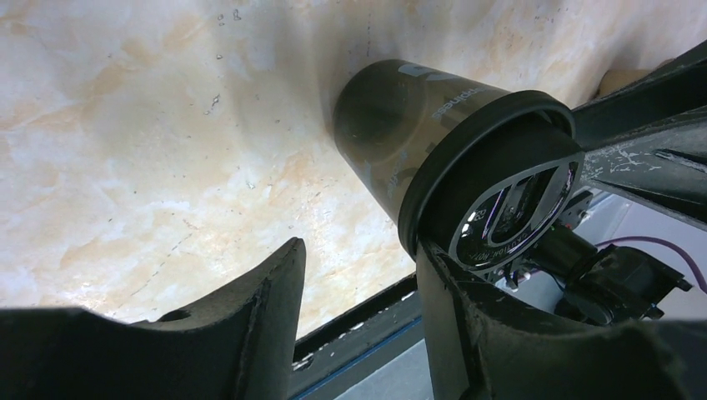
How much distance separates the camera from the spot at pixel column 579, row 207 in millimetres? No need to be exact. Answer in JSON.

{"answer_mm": 511}

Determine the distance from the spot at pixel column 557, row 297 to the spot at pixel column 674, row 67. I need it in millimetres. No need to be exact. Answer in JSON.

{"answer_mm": 660}

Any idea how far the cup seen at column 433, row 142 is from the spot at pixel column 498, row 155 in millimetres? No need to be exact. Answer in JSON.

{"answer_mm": 24}

